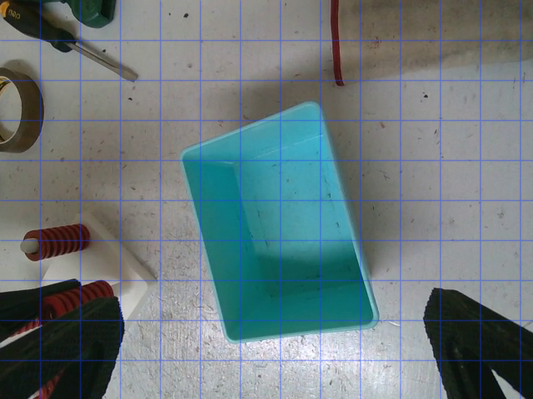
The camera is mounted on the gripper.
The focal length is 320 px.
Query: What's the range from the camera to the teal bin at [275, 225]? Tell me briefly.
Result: Around 28.4 cm.
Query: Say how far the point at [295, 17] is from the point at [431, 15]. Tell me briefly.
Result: ~10.6 cm
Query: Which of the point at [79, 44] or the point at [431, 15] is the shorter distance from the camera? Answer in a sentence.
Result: The point at [431, 15] is in front.
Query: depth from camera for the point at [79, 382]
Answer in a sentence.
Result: I'd estimate 8.1 cm.
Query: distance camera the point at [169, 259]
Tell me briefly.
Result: Close to 32.6 cm.
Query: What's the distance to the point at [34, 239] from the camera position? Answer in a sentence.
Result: I'd estimate 30.5 cm.
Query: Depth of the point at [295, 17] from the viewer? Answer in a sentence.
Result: I'd say 27.2 cm.
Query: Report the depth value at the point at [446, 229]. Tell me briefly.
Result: Somewhere near 24.0 cm.
